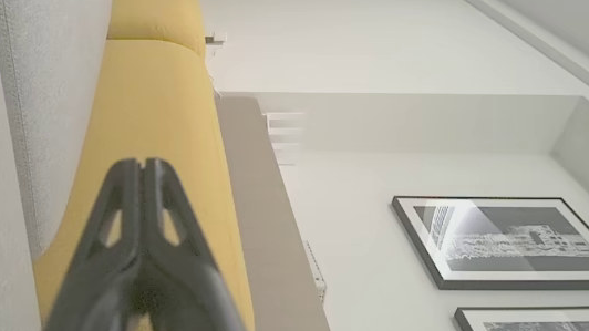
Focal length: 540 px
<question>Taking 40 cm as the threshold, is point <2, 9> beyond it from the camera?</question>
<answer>Yes</answer>
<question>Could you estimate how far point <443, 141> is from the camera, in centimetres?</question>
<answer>Its depth is about 246 cm.</answer>
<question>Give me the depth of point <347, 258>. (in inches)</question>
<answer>Somewhere near 73 in.</answer>
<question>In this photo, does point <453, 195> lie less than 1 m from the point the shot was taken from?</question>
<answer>No</answer>
